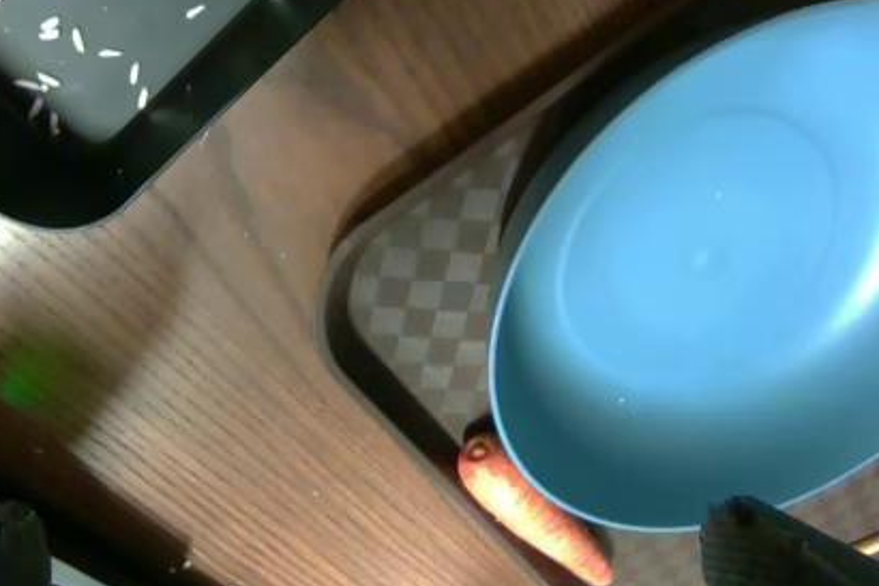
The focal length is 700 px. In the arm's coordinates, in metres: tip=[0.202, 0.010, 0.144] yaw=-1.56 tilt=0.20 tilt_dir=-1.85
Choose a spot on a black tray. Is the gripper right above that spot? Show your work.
Black tray: pixel (56, 183)
Where the gripper would land: (277, 168)
Gap right in the picture ≈ -0.063 m
Gap up in the picture ≈ 0.005 m (measured parallel to the ground, though from here the point appears below the landing spot)
Picture right, in the arm's axes = (cos(yaw), sin(yaw)) = (cos(-1.56), sin(-1.56)) = (0.011, -1.000)
Picture up, in the arm's axes = (-sin(yaw), cos(yaw)) = (1.000, 0.011)
Move = gap right * picture right + gap up * picture up = -0.063 * (0.011, -1.000) + 0.005 * (1.000, 0.011) = (0.004, 0.063) m
New position = tip + move = (0.202, 0.010) + (0.004, 0.063) = (0.206, 0.073) m
Length of the move = sqrt(0.004^2 + 0.063^2) = 0.063 m
Lined up (within 0.02 m)? 0.063 >= 0.02, so no
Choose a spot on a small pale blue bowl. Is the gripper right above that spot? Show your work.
Small pale blue bowl: pixel (785, 235)
Where the gripper would land: (277, 168)
Gap right in the picture ≈ 0.194 m
Gap up in the picture ≈ -0.034 m
Picture right, in the arm's axes = (cos(yaw), sin(yaw)) = (cos(-1.56), sin(-1.56)) = (0.011, -1.000)
Picture up, in the arm's axes = (-sin(yaw), cos(yaw)) = (1.000, 0.011)
Move = gap right * picture right + gap up * picture up = 0.194 * (0.011, -1.000) + (-0.034) * (1.000, 0.011) = (-0.032, -0.194) m
New position = tip + move = (0.202, 0.010) + (-0.032, -0.194) = (0.170, -0.184) m
Length of the move = sqrt((-0.032)^2 + (-0.194)^2) = 0.197 m
Lined up (within 0.02 m)? 0.197 >= 0.02, so no
